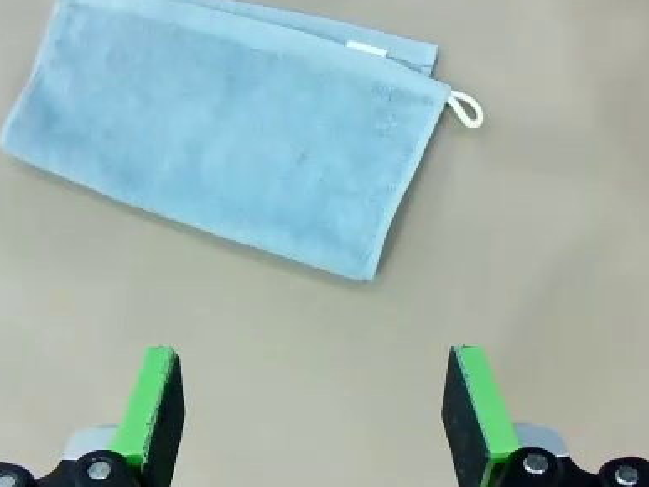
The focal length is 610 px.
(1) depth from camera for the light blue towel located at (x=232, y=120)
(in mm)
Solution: 459 mm
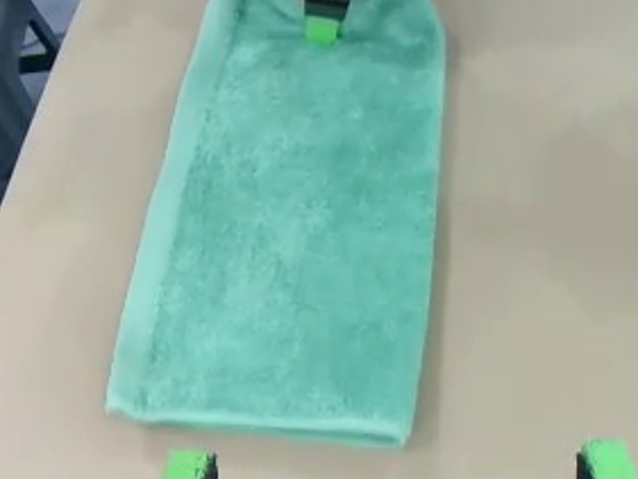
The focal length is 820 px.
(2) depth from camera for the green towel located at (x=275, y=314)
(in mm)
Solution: 467 mm
